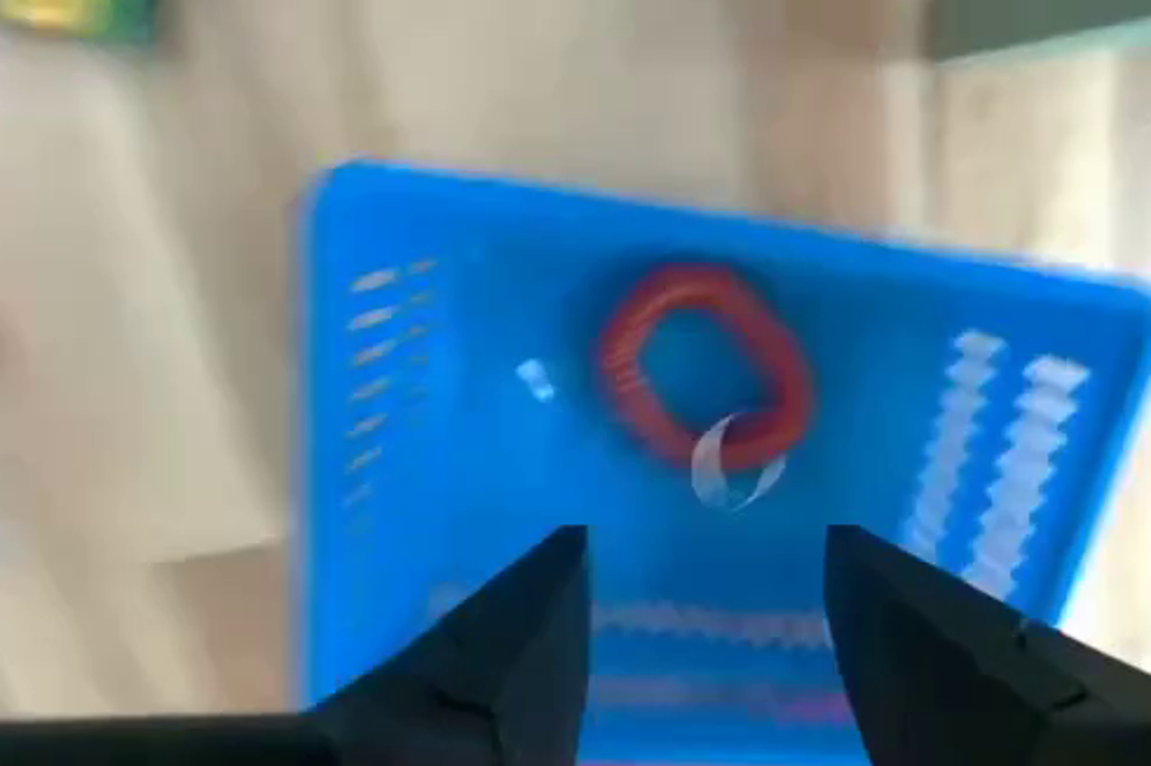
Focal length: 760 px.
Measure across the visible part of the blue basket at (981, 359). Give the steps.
Real span ≈ 15.4 cm
Edge pixels: (305, 435), (1082, 553)
Span in pixels = sqrt((1082 - 305)^2 + (553 - 435)^2) = 786 px
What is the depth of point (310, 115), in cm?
16.7
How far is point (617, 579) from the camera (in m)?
0.206
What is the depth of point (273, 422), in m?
0.188
